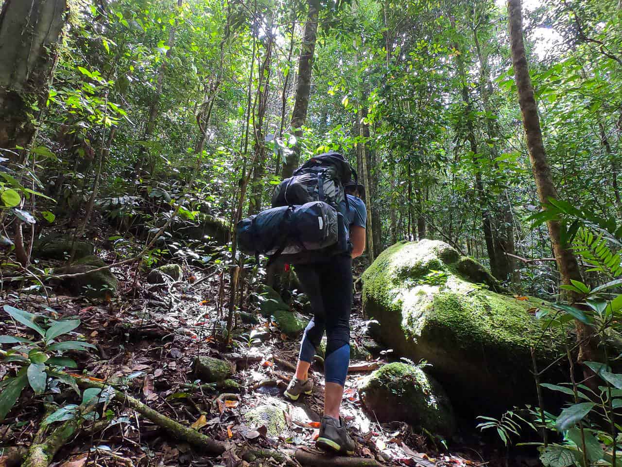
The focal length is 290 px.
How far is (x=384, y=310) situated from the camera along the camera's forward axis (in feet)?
14.1

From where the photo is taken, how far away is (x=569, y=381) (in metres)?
2.56

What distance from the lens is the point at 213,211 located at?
589 centimetres

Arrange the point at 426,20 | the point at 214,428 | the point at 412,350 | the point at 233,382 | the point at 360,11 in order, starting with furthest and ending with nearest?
the point at 360,11 > the point at 426,20 > the point at 412,350 > the point at 233,382 > the point at 214,428

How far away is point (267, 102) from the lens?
10.9 feet

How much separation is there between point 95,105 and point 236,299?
2.81m

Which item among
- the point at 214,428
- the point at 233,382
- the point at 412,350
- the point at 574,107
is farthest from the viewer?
the point at 574,107

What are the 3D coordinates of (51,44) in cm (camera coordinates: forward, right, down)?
(209, -190, -138)

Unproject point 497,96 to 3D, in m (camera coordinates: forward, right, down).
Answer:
(8.12, 5.28, -3.89)

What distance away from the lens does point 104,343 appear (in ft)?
8.23

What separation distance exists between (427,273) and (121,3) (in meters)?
5.81

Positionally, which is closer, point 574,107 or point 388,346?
point 388,346

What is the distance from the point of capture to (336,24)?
174 inches

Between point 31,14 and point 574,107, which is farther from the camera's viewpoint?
point 574,107

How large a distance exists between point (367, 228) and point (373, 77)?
13.9 feet

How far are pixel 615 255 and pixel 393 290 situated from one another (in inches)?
126

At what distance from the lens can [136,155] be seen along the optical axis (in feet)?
16.1

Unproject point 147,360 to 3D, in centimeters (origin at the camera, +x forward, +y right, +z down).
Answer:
(242, -138, 107)

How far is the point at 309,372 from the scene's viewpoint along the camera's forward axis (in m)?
3.23

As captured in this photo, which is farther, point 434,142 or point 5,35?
point 434,142

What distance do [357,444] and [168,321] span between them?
7.51 feet

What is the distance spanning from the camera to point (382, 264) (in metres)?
5.38

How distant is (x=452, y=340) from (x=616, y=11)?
607 cm
